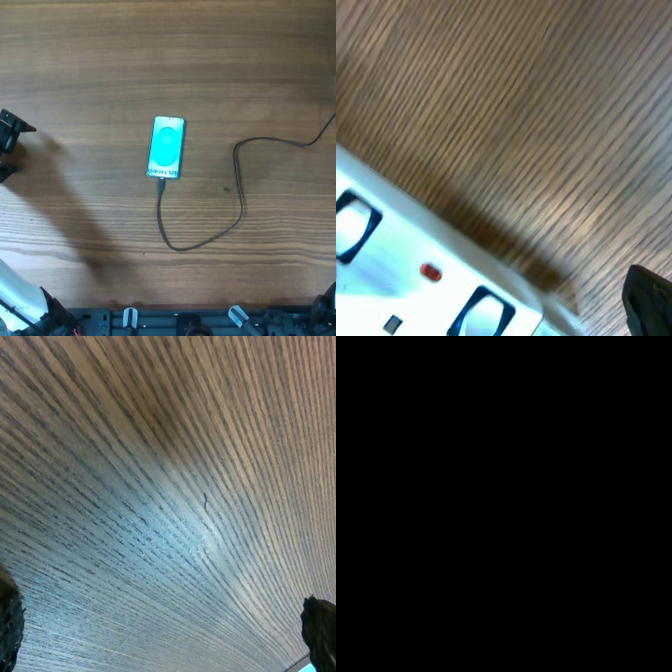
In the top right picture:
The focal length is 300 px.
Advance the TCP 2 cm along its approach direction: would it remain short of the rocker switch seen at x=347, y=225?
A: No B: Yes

A: No

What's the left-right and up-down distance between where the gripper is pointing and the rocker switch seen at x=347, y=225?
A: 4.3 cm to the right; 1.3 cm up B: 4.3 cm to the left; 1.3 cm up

B: 4.3 cm to the left; 1.3 cm up

